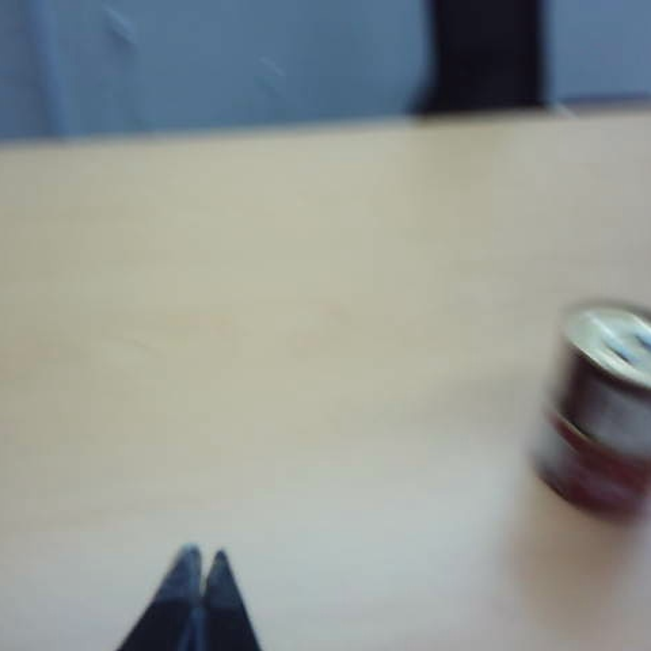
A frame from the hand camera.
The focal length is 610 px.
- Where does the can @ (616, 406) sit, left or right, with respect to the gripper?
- Right
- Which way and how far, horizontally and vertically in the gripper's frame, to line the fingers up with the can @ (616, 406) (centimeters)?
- 14.8 cm right, 6.8 cm down
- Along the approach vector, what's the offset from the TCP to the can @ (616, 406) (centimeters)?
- 13.8 cm
